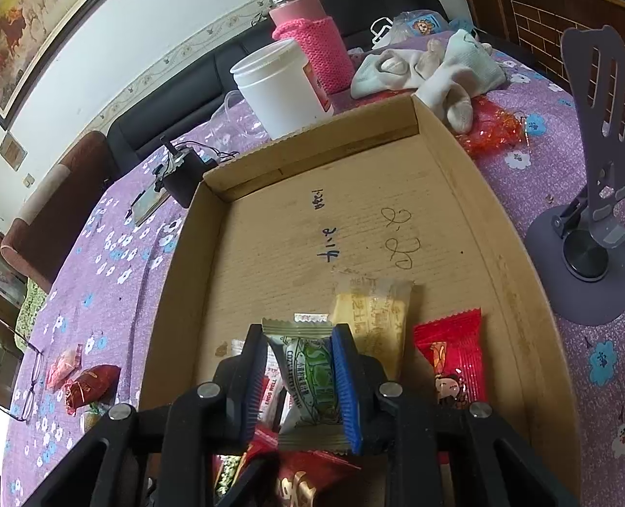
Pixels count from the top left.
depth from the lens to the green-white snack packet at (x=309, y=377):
10.8 cm
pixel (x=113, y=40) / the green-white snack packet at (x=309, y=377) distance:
192.8 cm
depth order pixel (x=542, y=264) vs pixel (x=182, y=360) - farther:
pixel (x=182, y=360)
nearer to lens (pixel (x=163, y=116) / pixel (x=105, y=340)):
pixel (x=105, y=340)
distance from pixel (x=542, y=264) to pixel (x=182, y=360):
23.5 cm
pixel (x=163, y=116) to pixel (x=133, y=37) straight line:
56.6 cm
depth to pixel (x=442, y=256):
15.9 cm
